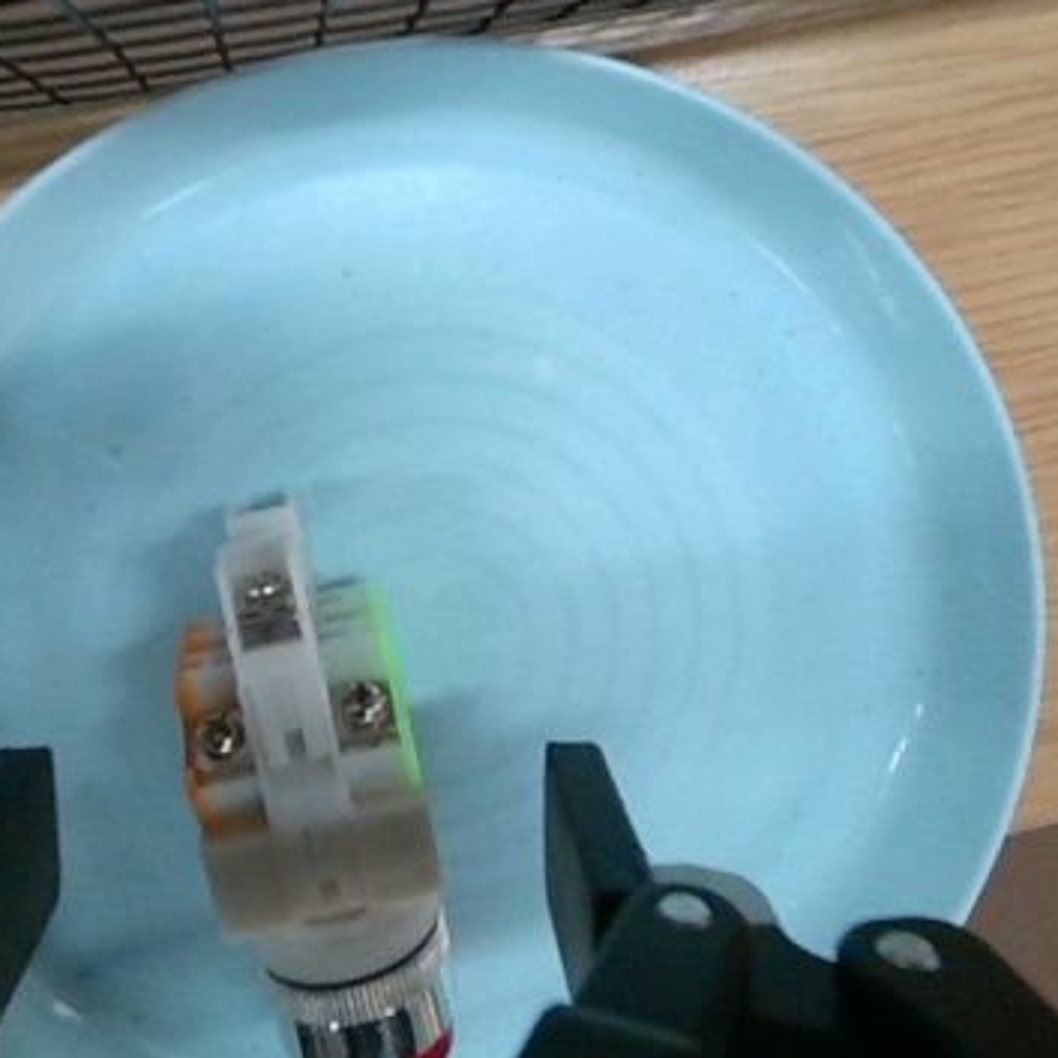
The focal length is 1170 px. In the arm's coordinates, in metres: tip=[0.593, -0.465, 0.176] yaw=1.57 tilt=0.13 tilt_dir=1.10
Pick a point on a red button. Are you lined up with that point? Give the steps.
Red button: pixel (304, 750)
Where the gripper would land: (302, 796)
Offset right in the picture: about 0.000 m
Offset up in the picture: about 0.012 m
Picture right, in the arm's axes = (cos(yaw), sin(yaw)) = (cos(1.57), sin(1.57)) = (0.001, 1.000)
Picture up, in the arm's axes = (-sin(yaw), cos(yaw)) = (-1.000, 0.001)
Move = offset right * picture right + offset up * picture up = 0.000 * (0.001, 1.000) + 0.012 * (-1.000, 0.001) = (-0.012, 0.000) m
Goal = tip + move = (0.593, -0.465) + (-0.012, 0.000) = (0.581, -0.465) m
Distance to move = sqrt((-0.012)^2 + 0.000^2) = 0.012 m
Lined up (within 0.02 m)? 0.012 < 0.02, so yes
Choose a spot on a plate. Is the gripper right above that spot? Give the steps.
Plate: pixel (609, 373)
Where the gripper would land: (302, 796)
Offset right in the picture: about 0.051 m
Offset up in the picture: about 0.056 m
Picture right, in the arm's axes = (cos(yaw), sin(yaw)) = (cos(1.57), sin(1.57)) = (0.001, 1.000)
Picture up, in the arm's axes = (-sin(yaw), cos(yaw)) = (-1.000, 0.001)
Move = offset right * picture right + offset up * picture up = 0.051 * (0.001, 1.000) + 0.056 * (-1.000, 0.001) = (-0.056, 0.051) m
Goal = tip + move = (0.593, -0.465) + (-0.056, 0.051) = (0.537, -0.414) m
Distance to move = sqrt((-0.056)^2 + 0.051^2) = 0.076 m
Lined up (within 0.02 m)? 0.076 >= 0.02, so no
